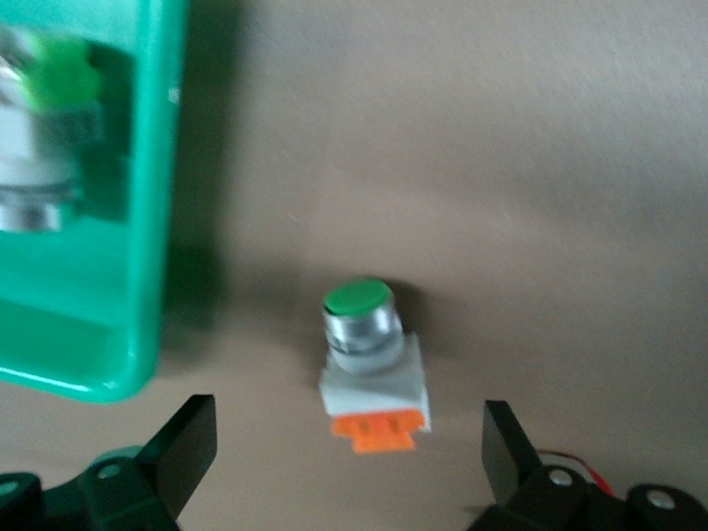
Input: If a waterline drawn on the image rose steadily from its bottom edge, which of the orange-topped button at column 379, row 431 or the green cap at column 358, row 297 would it reach last?
Output: the green cap
Input: Viewed in portrait after an anticlockwise quarter-turn, does the green tray at column 79, row 285 lie toward the top or bottom?
Output: bottom
